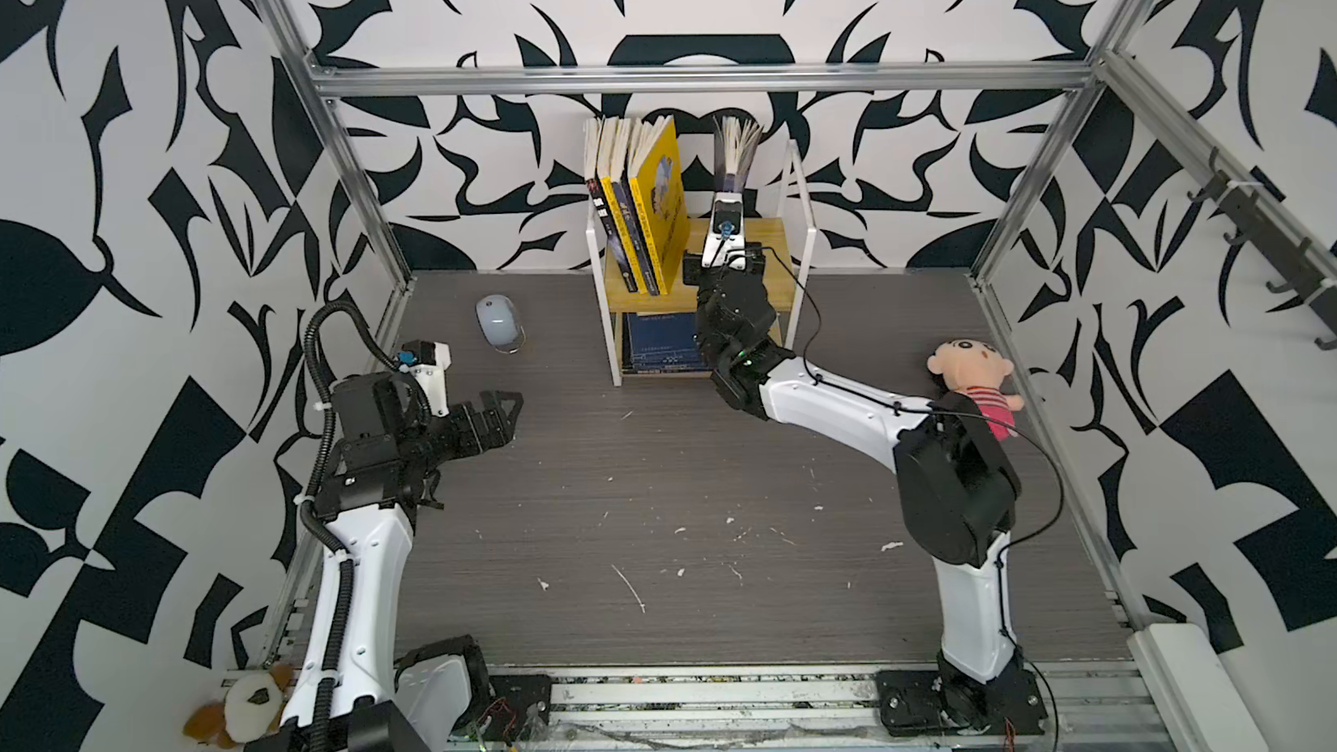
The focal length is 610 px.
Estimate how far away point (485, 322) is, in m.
1.06
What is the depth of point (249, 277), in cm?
84.1
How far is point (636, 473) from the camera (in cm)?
97.0
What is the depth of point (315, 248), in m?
1.00
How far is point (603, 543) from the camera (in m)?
0.90
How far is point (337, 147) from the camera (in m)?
1.02
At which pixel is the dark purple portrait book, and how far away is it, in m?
(621, 185), 0.774 m
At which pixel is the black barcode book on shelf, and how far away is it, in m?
(598, 190), 0.782 m
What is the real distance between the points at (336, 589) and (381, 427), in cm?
17.1
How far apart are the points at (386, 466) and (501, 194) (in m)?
0.69
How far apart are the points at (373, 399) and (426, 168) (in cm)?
63.5
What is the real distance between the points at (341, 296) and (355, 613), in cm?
76.2
